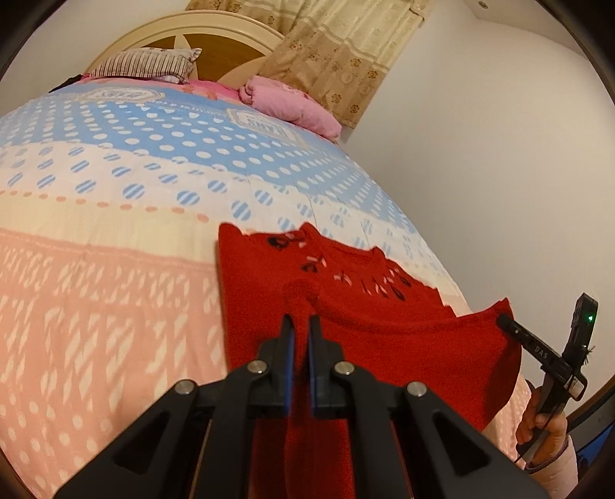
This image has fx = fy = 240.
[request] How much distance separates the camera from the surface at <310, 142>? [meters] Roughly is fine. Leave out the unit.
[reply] 0.81
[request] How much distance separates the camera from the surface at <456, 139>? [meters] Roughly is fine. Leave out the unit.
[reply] 1.21
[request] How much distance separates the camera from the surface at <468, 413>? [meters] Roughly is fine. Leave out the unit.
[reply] 0.12
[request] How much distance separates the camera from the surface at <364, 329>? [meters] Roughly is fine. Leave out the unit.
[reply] 0.15
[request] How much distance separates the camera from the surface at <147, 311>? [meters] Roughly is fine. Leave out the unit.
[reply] 0.14
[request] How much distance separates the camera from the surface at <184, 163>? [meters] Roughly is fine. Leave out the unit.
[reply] 0.30
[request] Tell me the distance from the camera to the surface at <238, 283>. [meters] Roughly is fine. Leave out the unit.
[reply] 0.15
